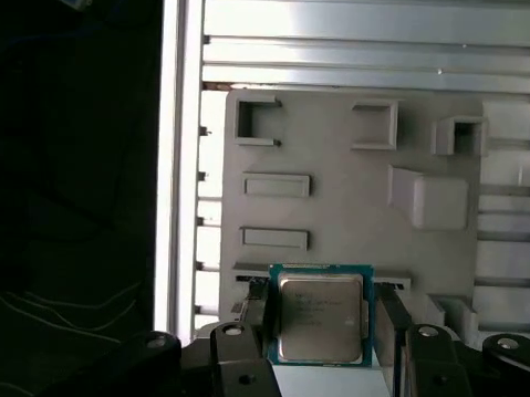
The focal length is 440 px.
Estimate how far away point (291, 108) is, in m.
0.37
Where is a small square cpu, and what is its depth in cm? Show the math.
Location: (323, 300)
Edges: (320, 364), (321, 266)
Size in pixels = sqrt((321 - 320)^2 + (364 - 266)^2) = 98 px
True size ≈ 3.4 cm
Depth = focal length * true size / size in pixels = 440 * 3.4 / 98 = 15.3 cm
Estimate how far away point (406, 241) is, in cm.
37.2
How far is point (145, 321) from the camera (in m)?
1.26
